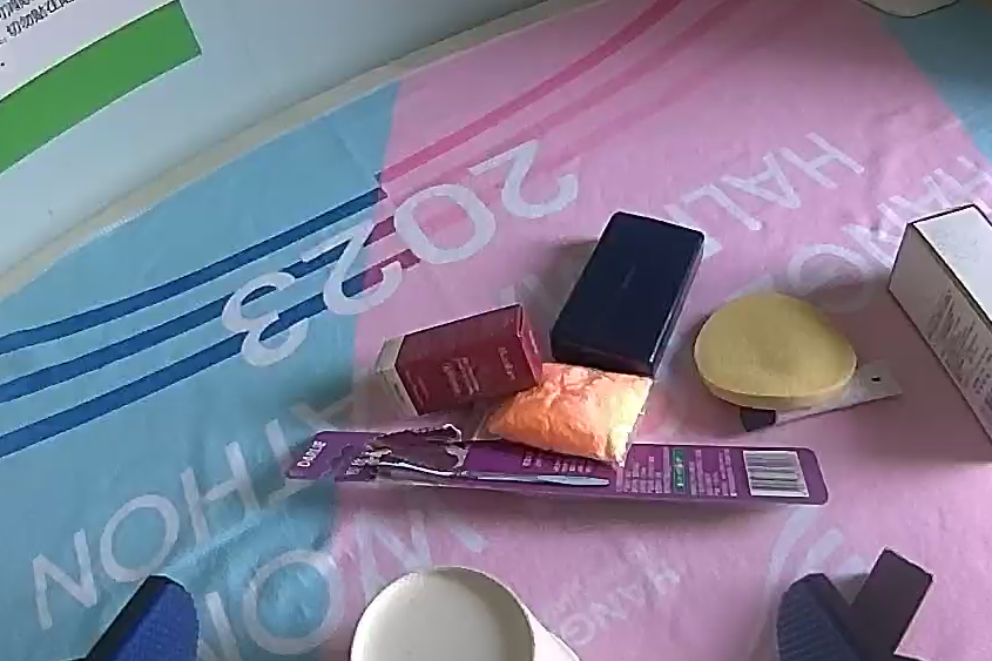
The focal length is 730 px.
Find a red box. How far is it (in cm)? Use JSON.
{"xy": [474, 358], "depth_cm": 30.8}
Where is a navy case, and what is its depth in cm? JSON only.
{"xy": [625, 305], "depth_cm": 33.0}
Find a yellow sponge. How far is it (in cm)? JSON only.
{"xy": [762, 348], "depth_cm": 31.2}
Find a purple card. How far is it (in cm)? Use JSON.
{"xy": [696, 474], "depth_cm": 28.3}
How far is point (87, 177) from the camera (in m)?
0.493
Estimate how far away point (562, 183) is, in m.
0.418
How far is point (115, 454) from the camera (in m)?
0.361
